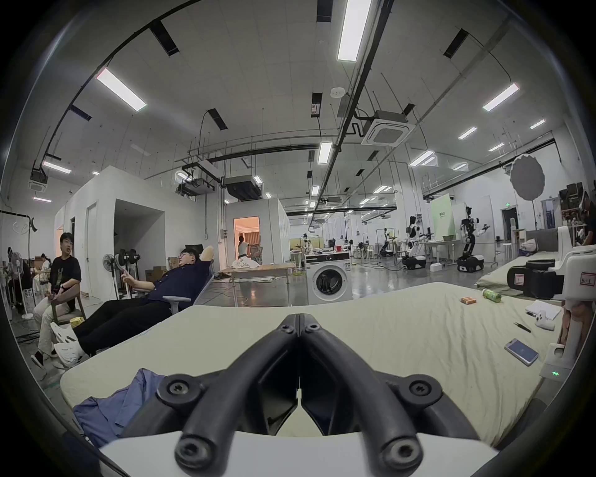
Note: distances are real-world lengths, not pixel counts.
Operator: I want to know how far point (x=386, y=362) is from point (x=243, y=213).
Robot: It's about 752.4 cm.
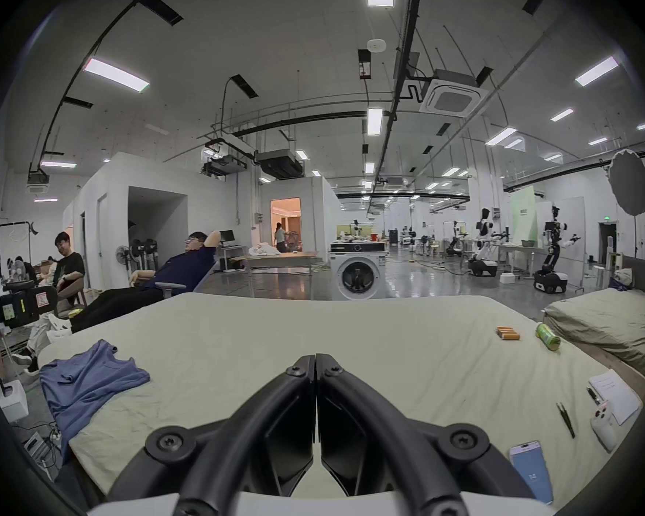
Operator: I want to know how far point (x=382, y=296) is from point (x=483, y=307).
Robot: It's about 138.4 cm.
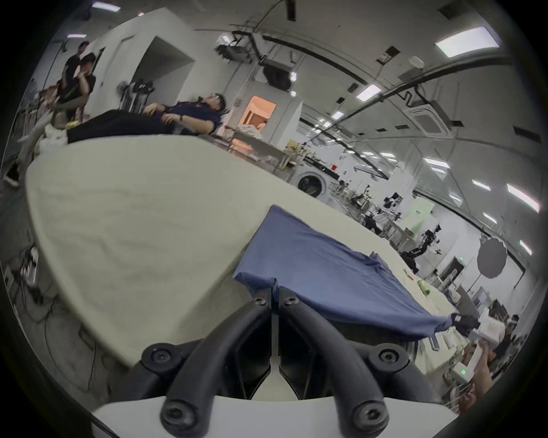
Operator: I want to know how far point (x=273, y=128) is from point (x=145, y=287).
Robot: It's about 726.9 cm.
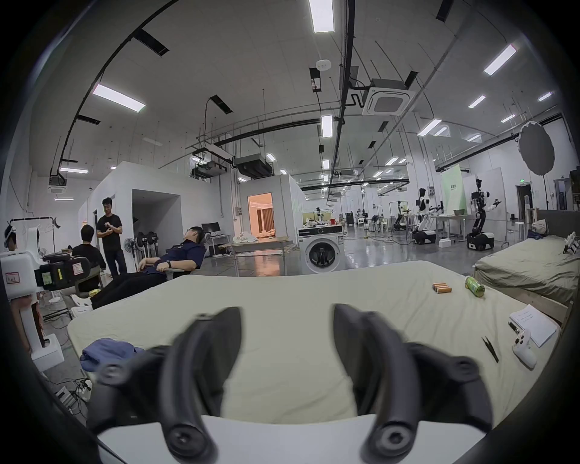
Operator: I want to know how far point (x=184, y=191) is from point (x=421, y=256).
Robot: It's about 727.4 cm.
